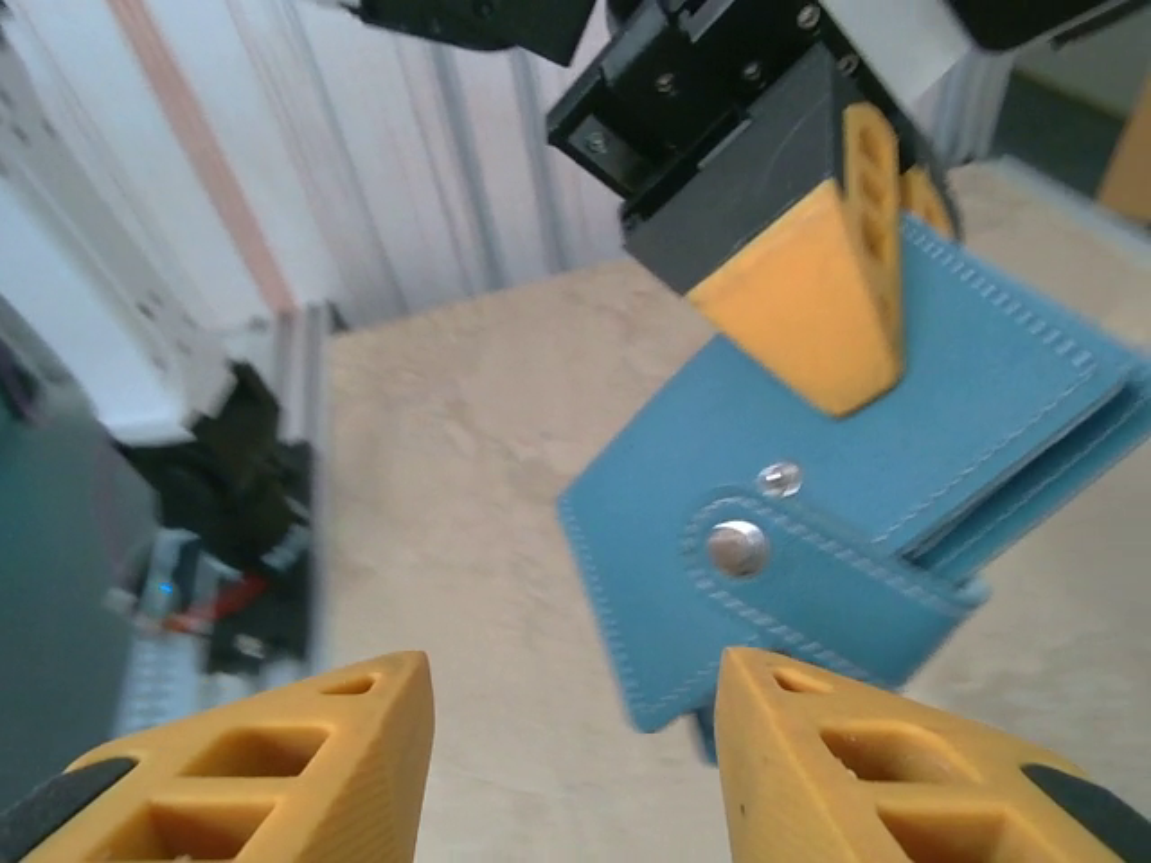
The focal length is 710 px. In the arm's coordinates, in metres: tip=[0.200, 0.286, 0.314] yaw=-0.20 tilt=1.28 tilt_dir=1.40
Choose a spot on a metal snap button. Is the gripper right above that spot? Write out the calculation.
Metal snap button: at (734, 545)
Spot straight below the gripper: below the picture
Offset right in the picture ~ 0.027 m
Offset up in the picture ~ 0.030 m
Picture right, in the arm's axes = (cos(yaw), sin(yaw)) = (cos(-0.20), sin(-0.20)) = (0.980, -0.199)
Picture up, in the arm's axes = (-sin(yaw), cos(yaw)) = (0.199, 0.980)
Move = offset right * picture right + offset up * picture up = 0.027 * (0.980, -0.199) + 0.030 * (0.199, 0.980) = (0.032, 0.024) m
Goal = tip + move = (0.200, 0.286) + (0.032, 0.024) = (0.232, 0.310) m
Length of the move = sqrt(0.032**2 + 0.024**2) = 0.040 m
Lined up (within 0.02 m)? 0.040 >= 0.02, so no
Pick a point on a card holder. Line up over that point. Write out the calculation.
Card holder: at (846, 522)
Spot straight below the gripper: below the picture
Offset right in the picture ~ 0.046 m
Offset up in the picture ~ 0.032 m
Picture right, in the arm's axes = (cos(yaw), sin(yaw)) = (cos(-0.20), sin(-0.20)) = (0.980, -0.199)
Picture up, in the arm's axes = (-sin(yaw), cos(yaw)) = (0.199, 0.980)
Move = offset right * picture right + offset up * picture up = 0.046 * (0.980, -0.199) + 0.032 * (0.199, 0.980) = (0.051, 0.022) m
Goal = tip + move = (0.200, 0.286) + (0.051, 0.022) = (0.251, 0.308) m
Length of the move = sqrt(0.051**2 + 0.022**2) = 0.056 m
Lined up already (within 0.02 m)? 0.056 >= 0.02, so no
